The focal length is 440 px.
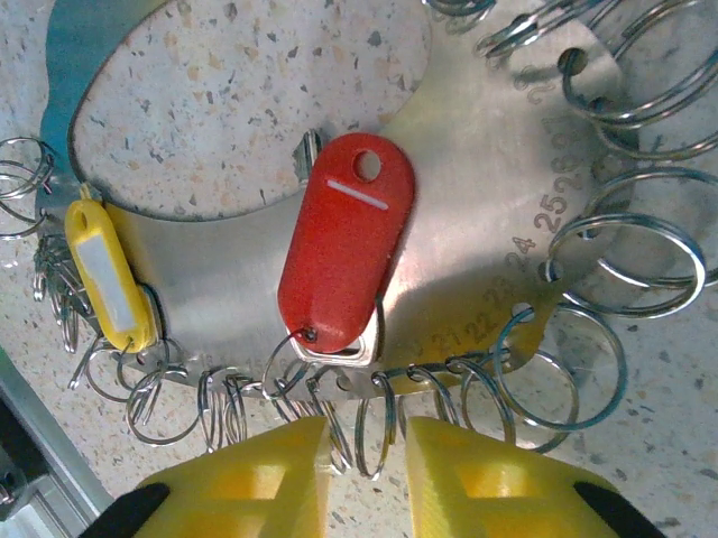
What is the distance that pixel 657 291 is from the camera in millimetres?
75

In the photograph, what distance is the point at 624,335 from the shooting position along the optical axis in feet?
0.261

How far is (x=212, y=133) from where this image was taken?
4.27 inches

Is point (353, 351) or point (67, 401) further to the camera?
point (67, 401)

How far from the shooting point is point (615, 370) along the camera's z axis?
8.2 centimetres

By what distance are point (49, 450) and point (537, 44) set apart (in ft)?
0.832

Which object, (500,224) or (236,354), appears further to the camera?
(236,354)

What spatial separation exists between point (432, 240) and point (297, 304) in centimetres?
3.4

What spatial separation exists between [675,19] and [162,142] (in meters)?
0.113

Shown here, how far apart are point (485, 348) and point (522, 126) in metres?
0.044

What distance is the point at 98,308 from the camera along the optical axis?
0.449 feet

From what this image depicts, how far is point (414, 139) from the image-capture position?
0.086 m

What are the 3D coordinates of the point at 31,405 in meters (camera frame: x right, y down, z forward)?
(-0.152, 0.061, 0.201)

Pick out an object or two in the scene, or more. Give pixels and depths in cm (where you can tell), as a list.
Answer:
- metal rail (47, 445): 20.6 cm
- keyring (553, 270)
- red-tagged key (346, 250): 9.2 cm
- yellow tag (107, 275): 13.2 cm

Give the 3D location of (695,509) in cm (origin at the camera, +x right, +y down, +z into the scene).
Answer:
(6.3, 4.5, 8.3)

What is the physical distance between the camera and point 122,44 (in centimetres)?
11.3

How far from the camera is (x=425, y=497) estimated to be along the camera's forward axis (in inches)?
2.69
